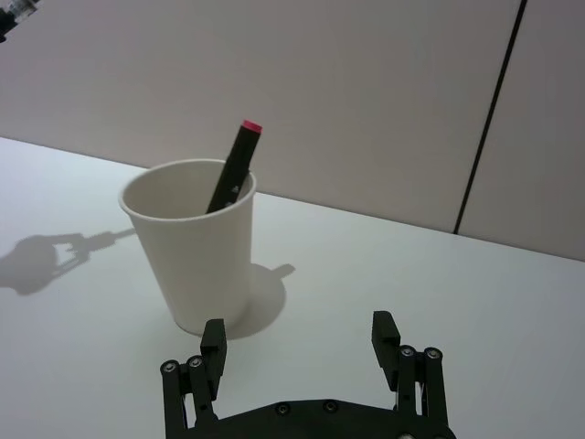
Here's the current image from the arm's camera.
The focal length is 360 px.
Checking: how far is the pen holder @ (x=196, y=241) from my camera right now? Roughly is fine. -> 236 millimetres
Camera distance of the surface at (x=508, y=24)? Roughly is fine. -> 288 millimetres
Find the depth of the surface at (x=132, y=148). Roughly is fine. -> 534 millimetres
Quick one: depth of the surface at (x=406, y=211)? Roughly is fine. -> 411 millimetres
